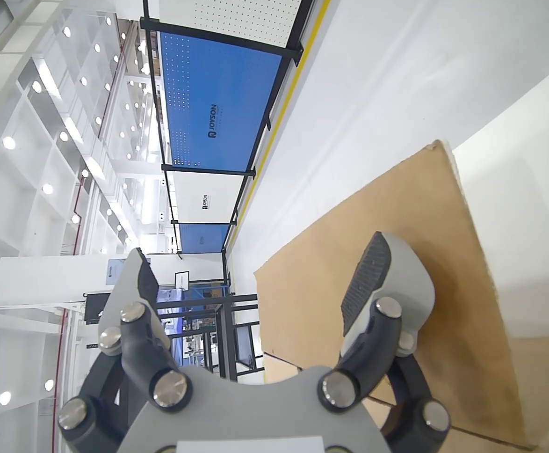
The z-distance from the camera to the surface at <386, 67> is 104 cm.
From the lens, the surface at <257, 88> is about 198 cm away.
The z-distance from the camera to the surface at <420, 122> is 89 cm.
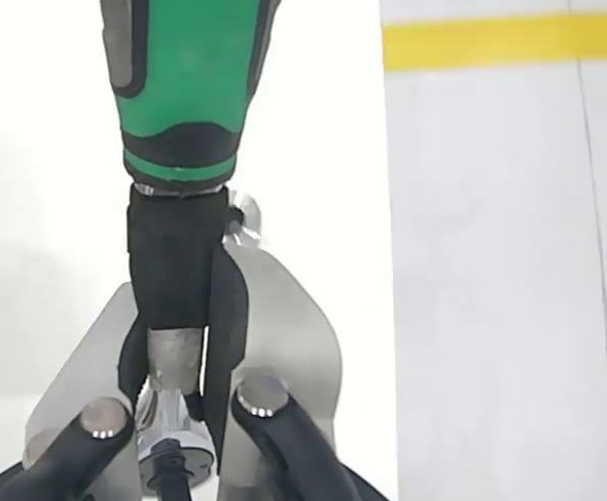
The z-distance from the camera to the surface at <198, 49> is 7 cm.
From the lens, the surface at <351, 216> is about 35 cm away.
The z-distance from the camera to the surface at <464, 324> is 92 cm.
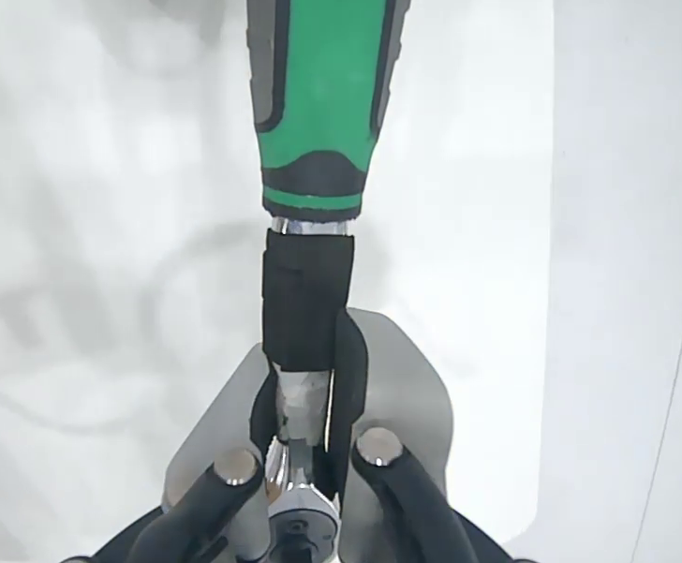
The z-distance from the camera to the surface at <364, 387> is 9 cm.
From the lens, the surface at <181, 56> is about 13 cm away.
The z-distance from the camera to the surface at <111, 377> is 19 cm.
